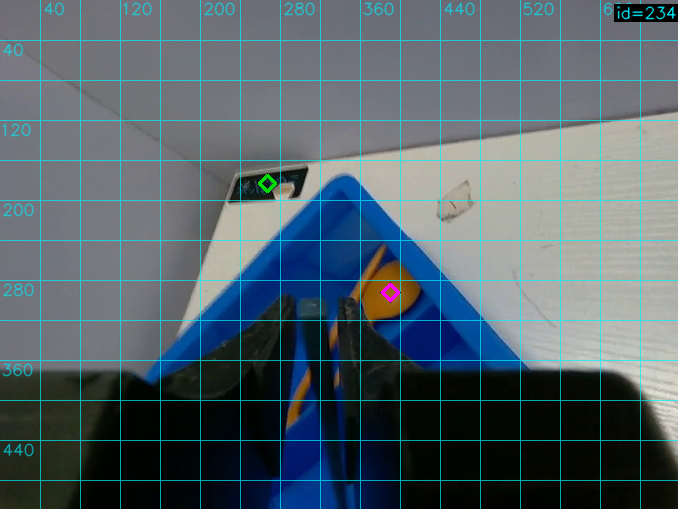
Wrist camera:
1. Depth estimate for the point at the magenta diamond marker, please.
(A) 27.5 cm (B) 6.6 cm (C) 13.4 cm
A
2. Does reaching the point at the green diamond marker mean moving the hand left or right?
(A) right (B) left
B
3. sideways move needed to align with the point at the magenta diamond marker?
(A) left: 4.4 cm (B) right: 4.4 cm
B
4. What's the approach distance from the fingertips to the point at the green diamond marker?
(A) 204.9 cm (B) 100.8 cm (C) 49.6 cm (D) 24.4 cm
D
